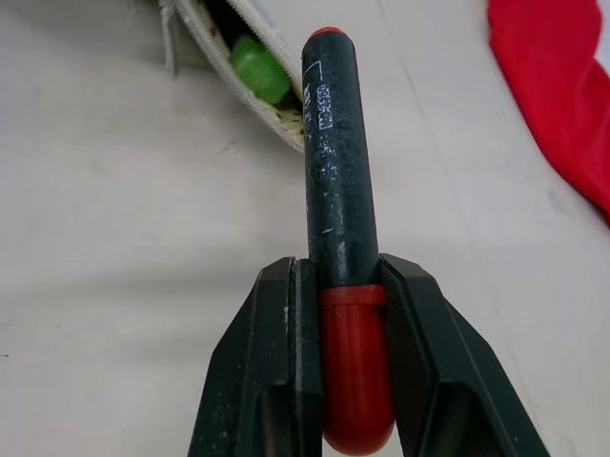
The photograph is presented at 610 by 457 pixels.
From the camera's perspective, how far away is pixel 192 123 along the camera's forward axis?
9.25 inches

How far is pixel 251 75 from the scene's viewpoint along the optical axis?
7.98 inches

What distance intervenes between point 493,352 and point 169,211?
18.6 cm

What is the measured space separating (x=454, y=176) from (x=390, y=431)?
30.2 cm

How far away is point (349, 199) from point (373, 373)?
0.040m

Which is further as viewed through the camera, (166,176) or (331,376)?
(166,176)

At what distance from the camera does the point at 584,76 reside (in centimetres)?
45.0

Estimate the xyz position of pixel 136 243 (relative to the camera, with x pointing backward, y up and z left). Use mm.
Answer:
(-201, -8, 87)

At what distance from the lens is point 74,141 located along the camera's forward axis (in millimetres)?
204

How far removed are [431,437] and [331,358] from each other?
22 mm

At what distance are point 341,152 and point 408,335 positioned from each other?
0.049m

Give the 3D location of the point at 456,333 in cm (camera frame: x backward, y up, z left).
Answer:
(-6.4, -1.8, -2.7)

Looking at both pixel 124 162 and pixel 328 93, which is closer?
pixel 328 93

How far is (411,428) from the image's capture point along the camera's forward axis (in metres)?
0.067

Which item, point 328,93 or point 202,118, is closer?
point 328,93

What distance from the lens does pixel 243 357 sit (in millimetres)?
63

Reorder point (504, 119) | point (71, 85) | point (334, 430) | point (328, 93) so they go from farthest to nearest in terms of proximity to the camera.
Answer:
point (504, 119) → point (71, 85) → point (328, 93) → point (334, 430)

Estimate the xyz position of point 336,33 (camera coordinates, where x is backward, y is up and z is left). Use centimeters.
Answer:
(-11.0, 5.8, -1.1)

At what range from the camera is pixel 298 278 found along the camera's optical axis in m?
0.080

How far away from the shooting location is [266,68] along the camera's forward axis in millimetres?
201

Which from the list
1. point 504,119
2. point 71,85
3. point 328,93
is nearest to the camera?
point 328,93

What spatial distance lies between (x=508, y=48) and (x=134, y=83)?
0.414 metres

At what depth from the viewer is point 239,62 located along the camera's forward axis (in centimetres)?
20.1
